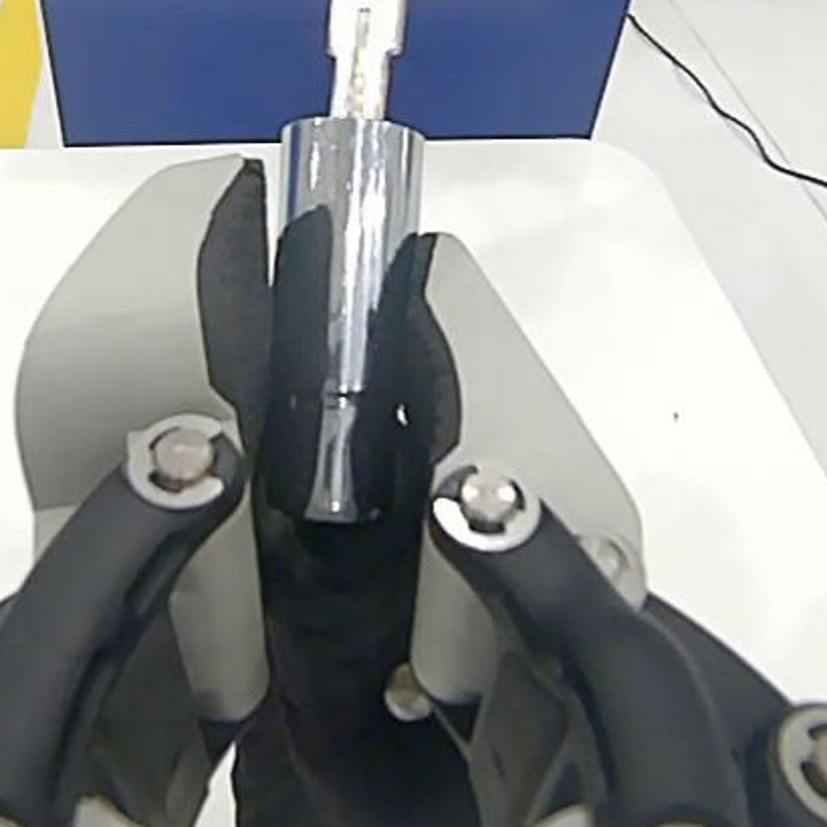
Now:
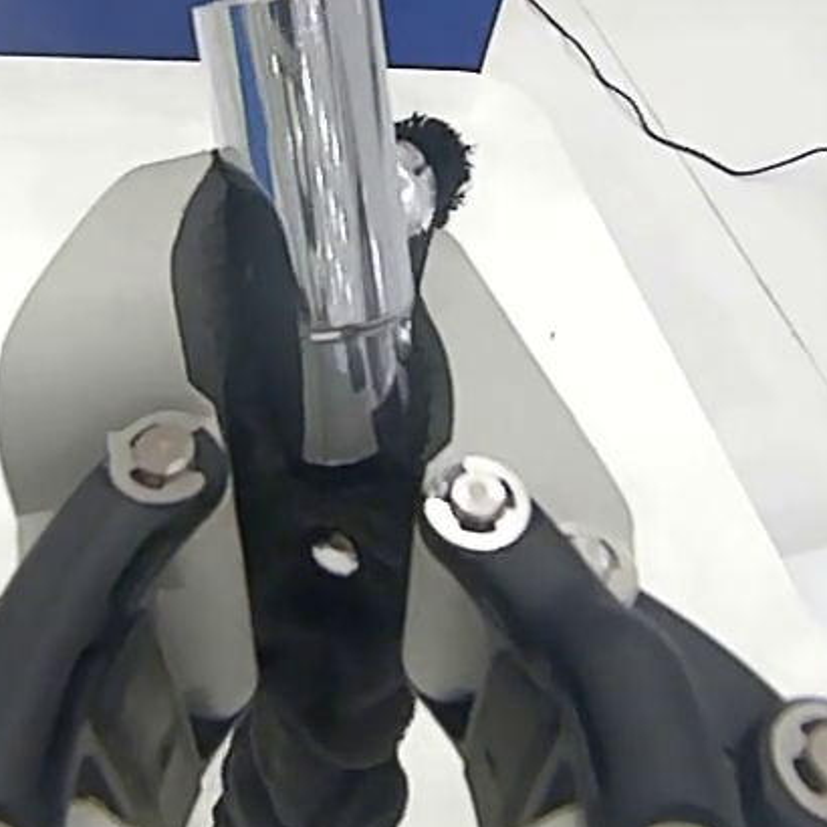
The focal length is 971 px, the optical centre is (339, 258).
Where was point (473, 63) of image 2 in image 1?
[583, 129]
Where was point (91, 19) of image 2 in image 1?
[211, 102]
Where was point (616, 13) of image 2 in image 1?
[730, 38]
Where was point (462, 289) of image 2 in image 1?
moved
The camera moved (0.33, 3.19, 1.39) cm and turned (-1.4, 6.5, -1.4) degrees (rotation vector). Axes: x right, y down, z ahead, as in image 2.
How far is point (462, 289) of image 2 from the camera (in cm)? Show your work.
Match in image 1: it moved, so can't triangulate
Depth: about 11.8 cm
